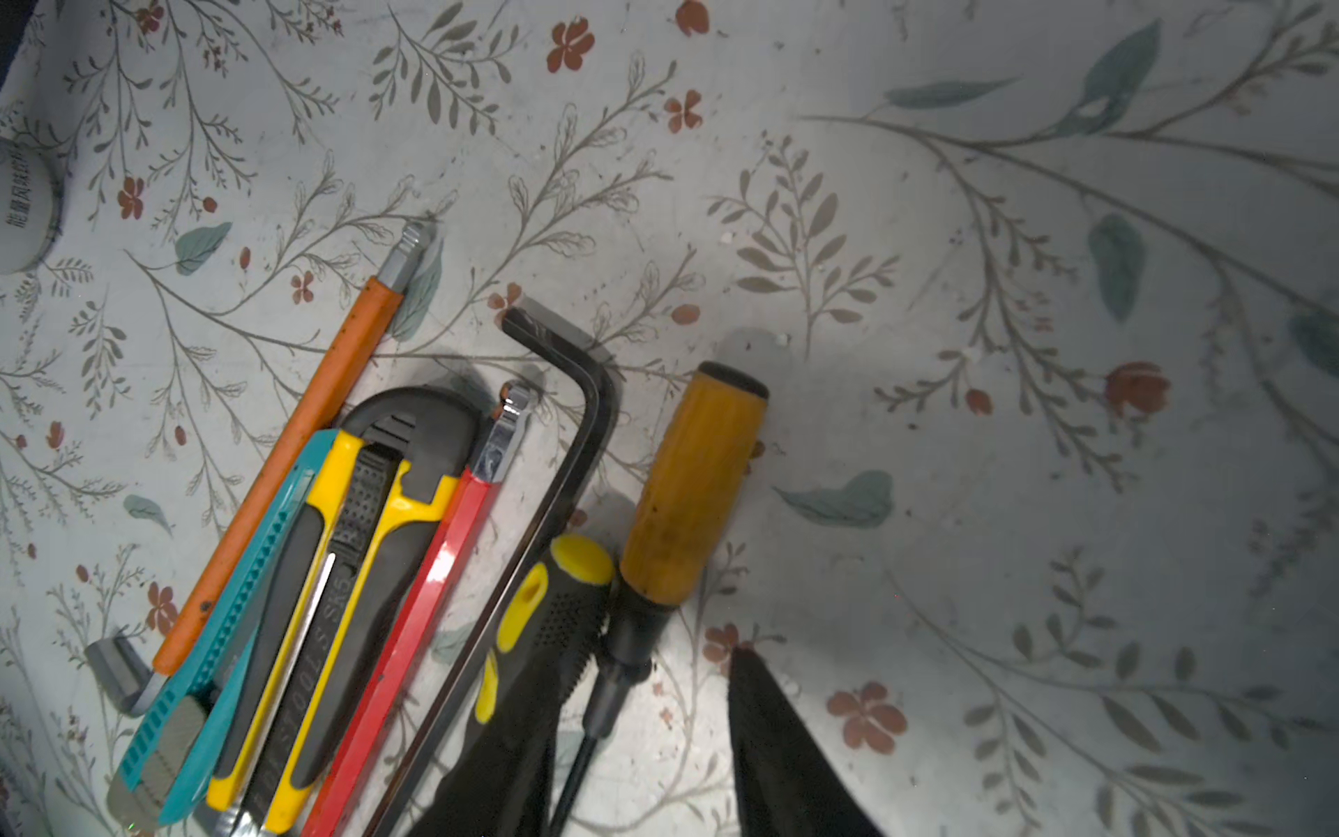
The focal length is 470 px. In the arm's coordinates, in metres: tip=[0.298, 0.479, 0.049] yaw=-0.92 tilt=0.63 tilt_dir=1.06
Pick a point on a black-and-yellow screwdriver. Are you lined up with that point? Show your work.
Black-and-yellow screwdriver: pixel (690, 492)
Going straight down, the gripper lands at: (669, 632)
Gap right in the picture ≈ 0.008 m
Gap up in the picture ≈ 0.033 m
Picture right, in the arm's axes = (cos(yaw), sin(yaw)) = (cos(-0.92), sin(-0.92)) = (0.606, -0.796)
Picture up, in the arm's axes = (-sin(yaw), cos(yaw)) = (0.796, 0.606)
Move = gap right × picture right + gap up × picture up = 0.008 × (0.606, -0.796) + 0.033 × (0.796, 0.606) = (0.031, 0.014) m
New position = tip + move = (0.298, 0.479) + (0.031, 0.014) = (0.329, 0.493) m
Length of the move = √(0.031² + 0.014²) = 0.034 m
Lined up (within 0.02 m)? 0.034 ≥ 0.02, so no
